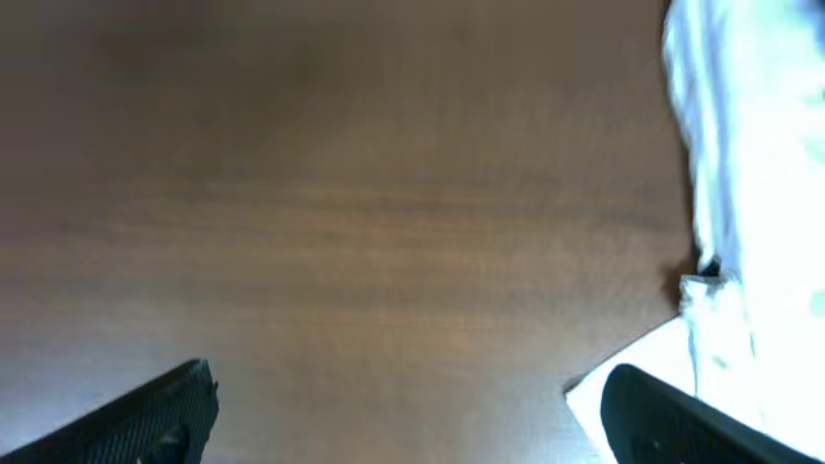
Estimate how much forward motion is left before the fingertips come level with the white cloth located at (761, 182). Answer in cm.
18.6

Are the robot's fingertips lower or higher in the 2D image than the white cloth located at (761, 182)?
lower

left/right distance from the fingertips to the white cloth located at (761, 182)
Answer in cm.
right by 22.6

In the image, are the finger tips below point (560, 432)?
no

